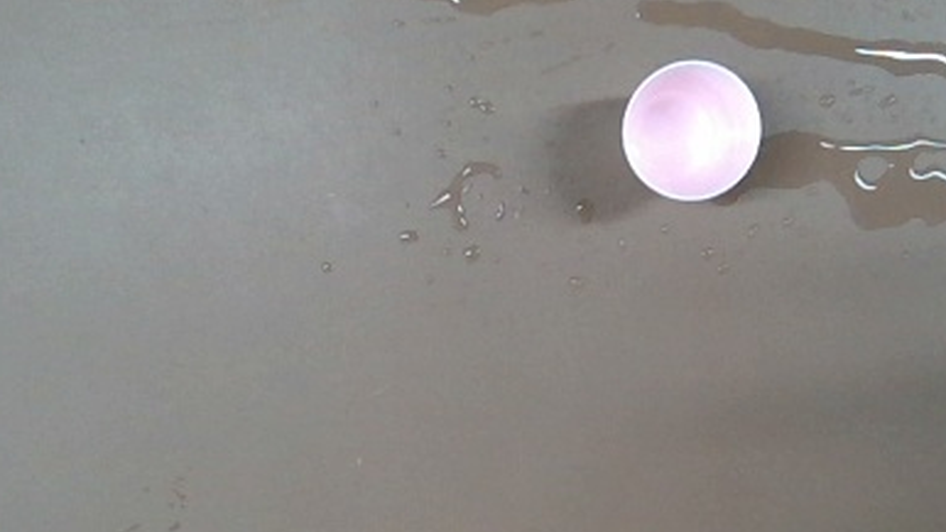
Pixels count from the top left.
Operator: The pink cup at (692, 118): how wide?
Robot: 3.2 inches
Operator: How far back from the lens is the pink cup at (692, 118)?
Robot: 22.4 inches
